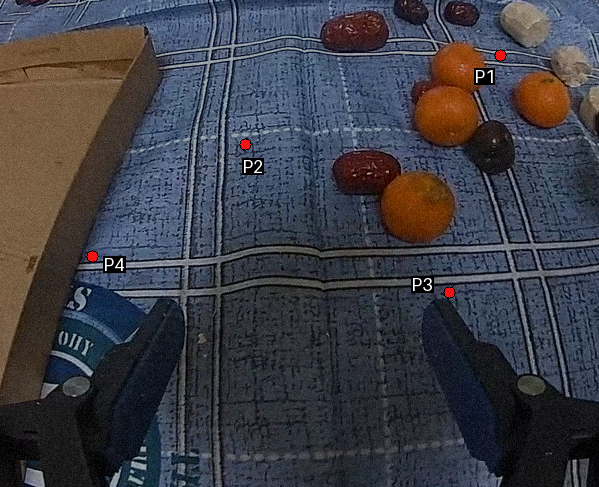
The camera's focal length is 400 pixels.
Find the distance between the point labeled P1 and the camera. 237 millimeters.
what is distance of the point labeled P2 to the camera About 204 millimeters.
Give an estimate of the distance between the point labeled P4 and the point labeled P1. approx 292 millimeters
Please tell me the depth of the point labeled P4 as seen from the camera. Maybe 179 millimeters.
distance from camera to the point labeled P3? Roughly 167 millimeters.
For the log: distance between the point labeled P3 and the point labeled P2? Around 127 millimeters.
